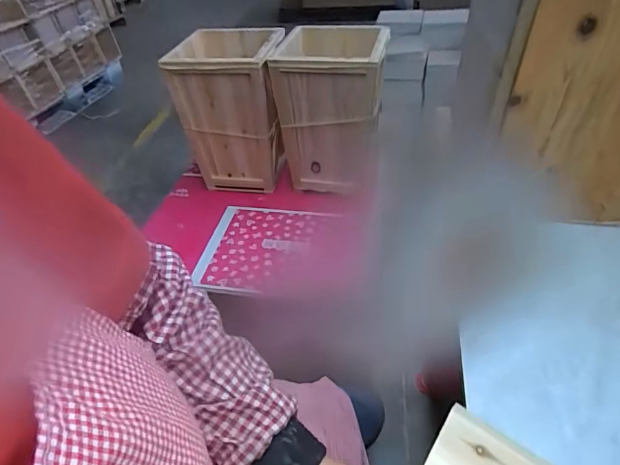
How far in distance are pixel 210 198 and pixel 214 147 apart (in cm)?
17.8

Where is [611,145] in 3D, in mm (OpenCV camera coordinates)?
(384, -112, 509)

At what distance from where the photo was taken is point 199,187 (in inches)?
46.86

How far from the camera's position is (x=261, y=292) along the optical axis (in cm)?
88.8

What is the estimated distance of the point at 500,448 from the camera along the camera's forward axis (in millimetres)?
353

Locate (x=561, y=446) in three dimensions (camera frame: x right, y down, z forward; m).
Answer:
(0.238, 0.203, 0.381)

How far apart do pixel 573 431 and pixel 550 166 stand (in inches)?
13.24

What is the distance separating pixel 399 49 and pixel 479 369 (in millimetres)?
1513

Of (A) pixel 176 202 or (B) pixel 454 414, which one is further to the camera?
(A) pixel 176 202

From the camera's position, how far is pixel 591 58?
1.468 ft

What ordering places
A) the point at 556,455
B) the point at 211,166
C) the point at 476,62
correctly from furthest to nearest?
the point at 211,166, the point at 476,62, the point at 556,455

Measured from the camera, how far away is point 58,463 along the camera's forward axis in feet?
0.426

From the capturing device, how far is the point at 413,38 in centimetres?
167.5

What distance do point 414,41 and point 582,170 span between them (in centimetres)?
133.4

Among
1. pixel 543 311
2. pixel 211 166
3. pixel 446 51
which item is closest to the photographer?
pixel 543 311

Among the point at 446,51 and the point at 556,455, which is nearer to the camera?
the point at 556,455

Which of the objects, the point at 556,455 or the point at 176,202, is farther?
the point at 176,202

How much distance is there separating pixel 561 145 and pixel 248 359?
480 mm

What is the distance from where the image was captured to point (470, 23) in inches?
31.05

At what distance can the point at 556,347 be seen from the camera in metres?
0.432

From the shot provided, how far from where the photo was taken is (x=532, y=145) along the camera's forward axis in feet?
1.769

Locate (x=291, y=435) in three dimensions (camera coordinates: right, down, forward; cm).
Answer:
(-1.6, 16.9, 33.3)

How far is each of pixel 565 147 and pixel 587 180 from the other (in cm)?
6.3
